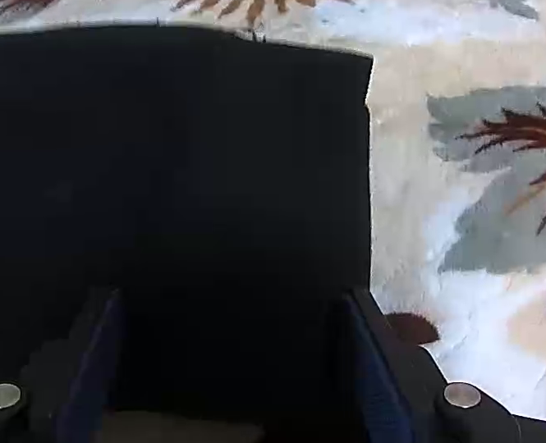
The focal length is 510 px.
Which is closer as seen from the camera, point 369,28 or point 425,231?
point 425,231

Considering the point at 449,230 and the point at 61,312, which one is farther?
the point at 449,230

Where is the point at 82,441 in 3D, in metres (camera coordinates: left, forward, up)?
(0.033, 0.081, -0.041)

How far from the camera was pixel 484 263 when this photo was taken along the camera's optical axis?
156 mm

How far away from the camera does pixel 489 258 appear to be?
0.513 feet

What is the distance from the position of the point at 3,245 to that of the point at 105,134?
0.166 feet

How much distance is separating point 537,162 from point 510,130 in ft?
0.06

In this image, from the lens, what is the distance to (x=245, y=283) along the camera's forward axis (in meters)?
0.14

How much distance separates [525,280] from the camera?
0.15 meters

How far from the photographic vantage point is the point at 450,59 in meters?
0.22

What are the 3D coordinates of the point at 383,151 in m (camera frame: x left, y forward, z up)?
(-0.043, 0.193, 0.027)

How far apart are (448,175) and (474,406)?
117 millimetres

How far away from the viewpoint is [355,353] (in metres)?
0.11

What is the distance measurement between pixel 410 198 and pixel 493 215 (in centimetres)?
3.1

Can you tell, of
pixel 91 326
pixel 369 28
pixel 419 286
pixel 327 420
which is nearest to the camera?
pixel 91 326

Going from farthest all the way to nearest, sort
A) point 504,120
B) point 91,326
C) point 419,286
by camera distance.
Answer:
point 504,120 → point 419,286 → point 91,326

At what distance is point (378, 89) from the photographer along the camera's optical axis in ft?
0.70

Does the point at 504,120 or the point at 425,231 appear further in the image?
the point at 504,120

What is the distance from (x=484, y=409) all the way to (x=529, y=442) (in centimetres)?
1.2

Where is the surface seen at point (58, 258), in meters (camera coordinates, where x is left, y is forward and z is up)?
(0.064, 0.143, -0.012)

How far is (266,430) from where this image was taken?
0.14 m

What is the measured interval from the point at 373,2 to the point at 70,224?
0.20 metres

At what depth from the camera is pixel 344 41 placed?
0.767ft
